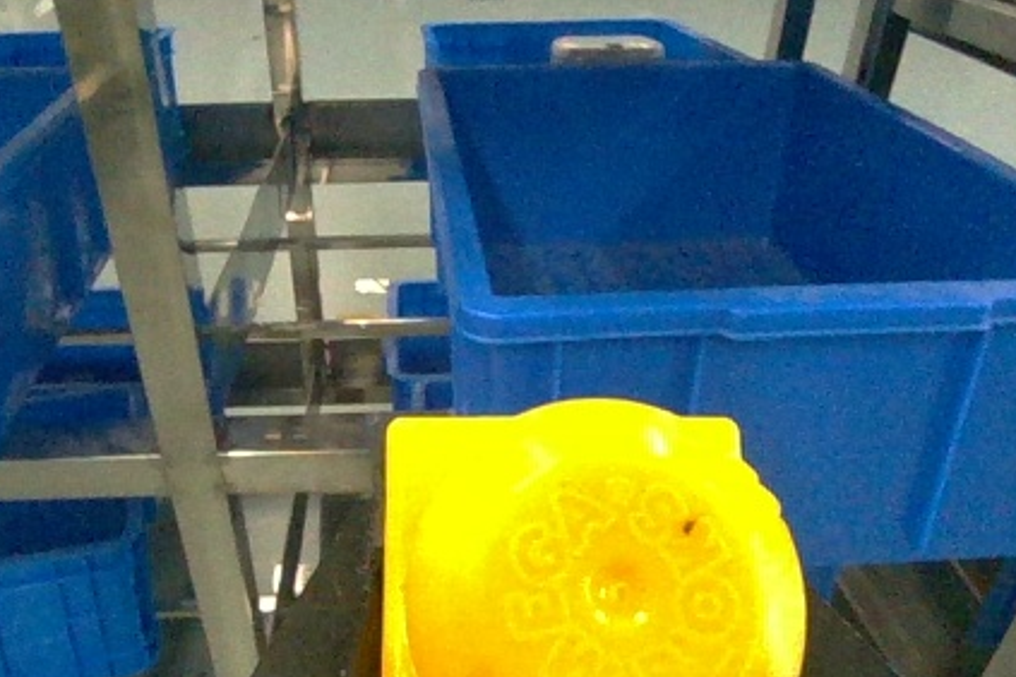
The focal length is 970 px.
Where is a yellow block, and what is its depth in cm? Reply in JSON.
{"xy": [596, 598], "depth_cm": 6.6}
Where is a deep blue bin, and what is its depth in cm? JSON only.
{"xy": [30, 606], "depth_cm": 90.9}
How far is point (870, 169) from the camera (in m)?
0.742
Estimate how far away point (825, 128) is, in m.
0.820
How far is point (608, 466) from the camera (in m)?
0.069
